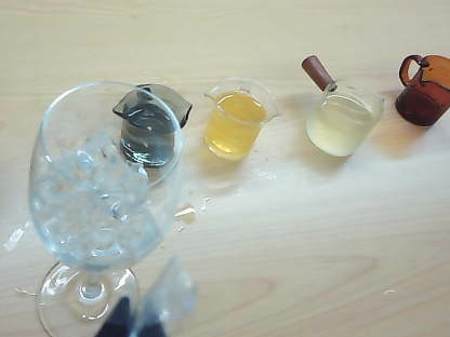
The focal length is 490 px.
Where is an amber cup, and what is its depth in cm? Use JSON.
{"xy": [440, 81], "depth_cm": 53.6}
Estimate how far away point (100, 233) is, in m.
0.237
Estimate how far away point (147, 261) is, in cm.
39.7
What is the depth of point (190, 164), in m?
0.467
